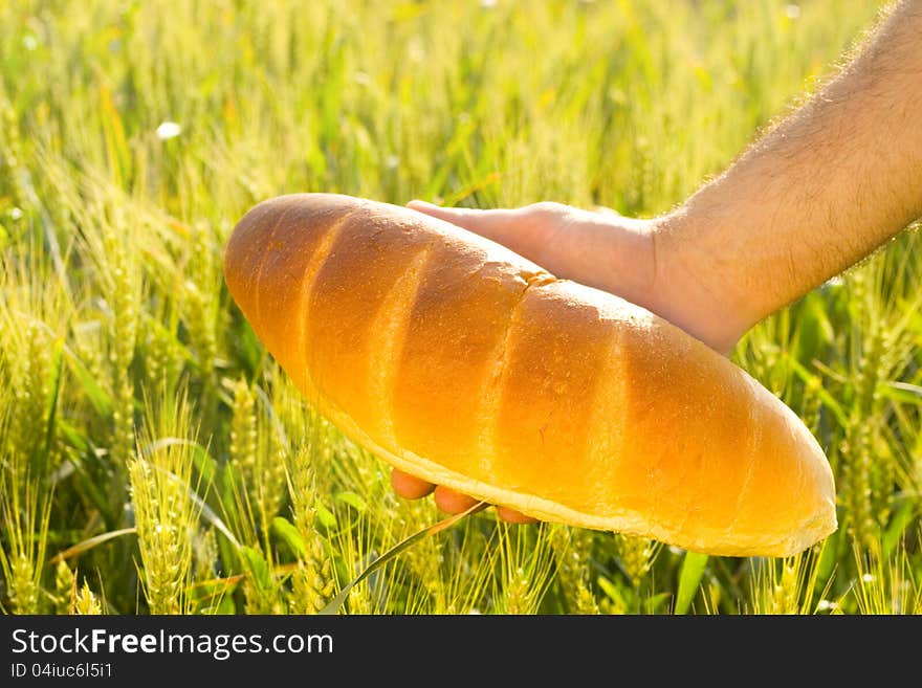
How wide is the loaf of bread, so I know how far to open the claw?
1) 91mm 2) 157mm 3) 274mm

1

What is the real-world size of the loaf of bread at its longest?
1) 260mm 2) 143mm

1

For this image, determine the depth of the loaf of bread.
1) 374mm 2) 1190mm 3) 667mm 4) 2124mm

3

